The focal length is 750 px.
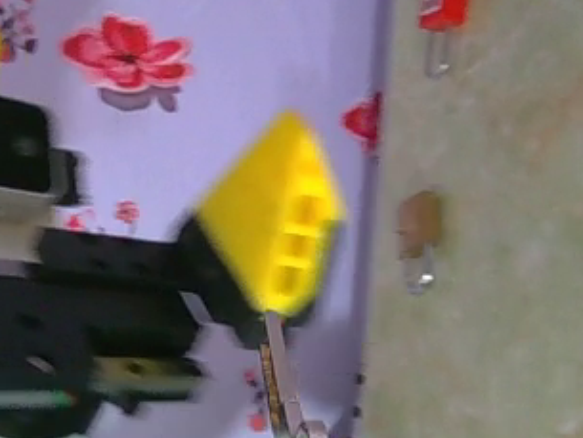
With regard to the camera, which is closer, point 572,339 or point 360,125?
point 572,339

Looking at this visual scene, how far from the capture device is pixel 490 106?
496 mm

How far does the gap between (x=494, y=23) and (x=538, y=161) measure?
0.384 ft

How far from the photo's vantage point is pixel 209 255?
266mm

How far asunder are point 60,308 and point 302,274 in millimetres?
76

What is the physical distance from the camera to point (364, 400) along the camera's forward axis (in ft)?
2.10

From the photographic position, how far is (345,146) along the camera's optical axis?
2.471 feet

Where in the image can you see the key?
[285, 391]

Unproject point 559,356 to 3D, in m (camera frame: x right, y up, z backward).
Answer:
(0.145, -0.074, -0.404)

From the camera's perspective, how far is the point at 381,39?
0.77 metres

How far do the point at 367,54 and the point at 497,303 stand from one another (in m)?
0.38

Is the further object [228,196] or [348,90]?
[348,90]

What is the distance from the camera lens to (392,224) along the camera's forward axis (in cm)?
61.8

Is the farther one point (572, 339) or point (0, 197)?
point (572, 339)

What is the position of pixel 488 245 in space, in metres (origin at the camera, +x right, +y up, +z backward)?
(0.127, -0.017, -0.480)

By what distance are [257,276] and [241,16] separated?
1.739 feet

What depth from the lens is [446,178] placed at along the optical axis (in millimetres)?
541

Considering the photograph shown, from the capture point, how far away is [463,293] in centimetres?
50.5
